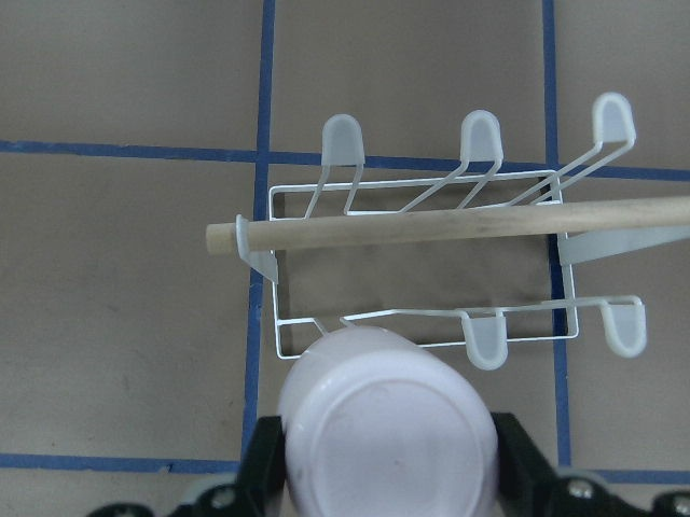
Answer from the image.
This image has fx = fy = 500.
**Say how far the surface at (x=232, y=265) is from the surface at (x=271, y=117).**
123 millimetres.

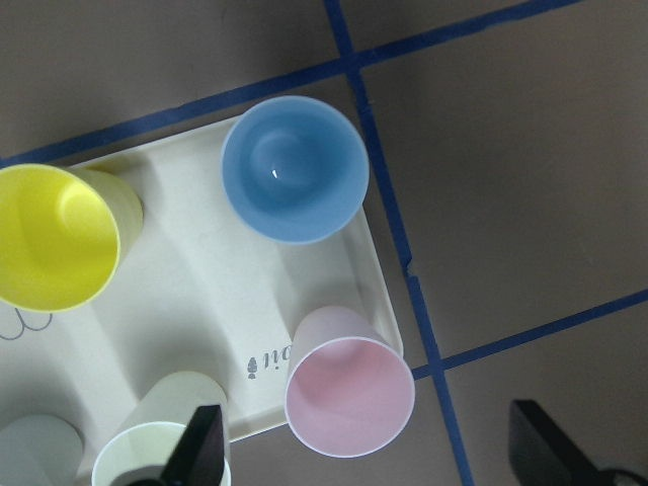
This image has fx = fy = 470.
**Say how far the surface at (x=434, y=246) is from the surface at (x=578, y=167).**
123 millimetres.

